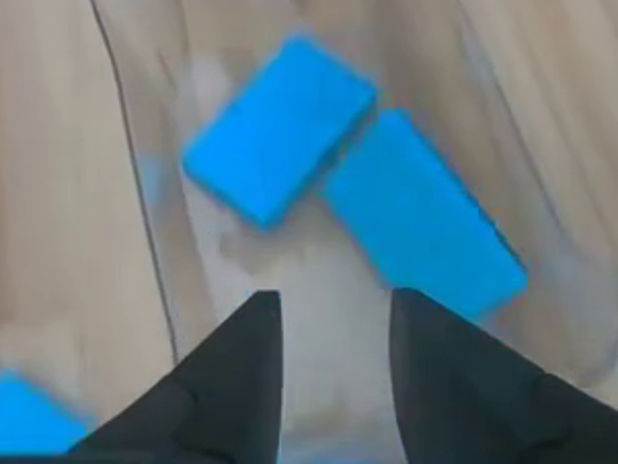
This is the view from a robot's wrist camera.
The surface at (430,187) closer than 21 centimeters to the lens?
no
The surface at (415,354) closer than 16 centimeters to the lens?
yes
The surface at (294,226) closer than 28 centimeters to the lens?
no
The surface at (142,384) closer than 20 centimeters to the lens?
no
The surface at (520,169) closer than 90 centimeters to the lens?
yes
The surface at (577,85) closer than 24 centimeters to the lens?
no
